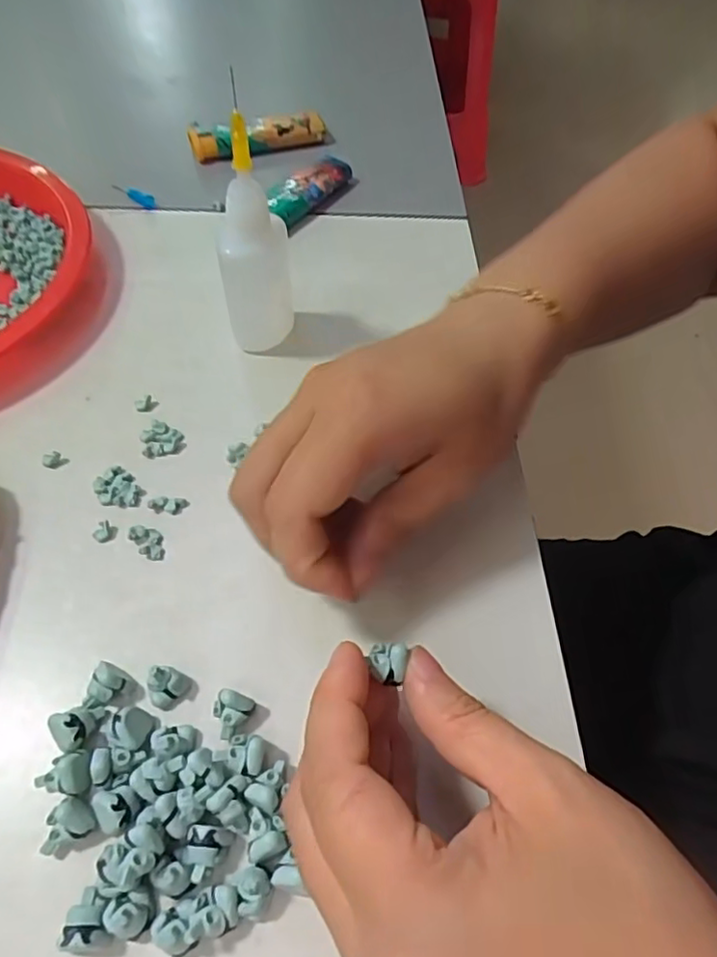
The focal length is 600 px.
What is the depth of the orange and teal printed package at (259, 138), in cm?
34.9
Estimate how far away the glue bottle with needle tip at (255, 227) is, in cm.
23.6
